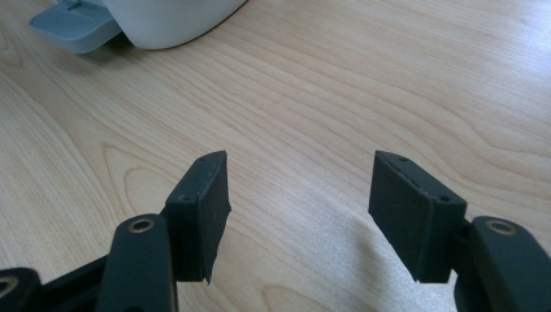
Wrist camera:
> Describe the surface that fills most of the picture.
Light wood-grain surface
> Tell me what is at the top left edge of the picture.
Part of a white rounded object with a grey-blue tab
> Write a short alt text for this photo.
Open black gripper over a pale wooden surface
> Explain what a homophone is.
A homophone is a word that sounds the same as another but has a different meaning, such as "sea" and "see".
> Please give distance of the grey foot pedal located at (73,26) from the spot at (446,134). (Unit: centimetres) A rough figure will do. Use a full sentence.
Measured in 3D, the distance from the grey foot pedal located at (73,26) to the spot at (446,134) is 25 cm.
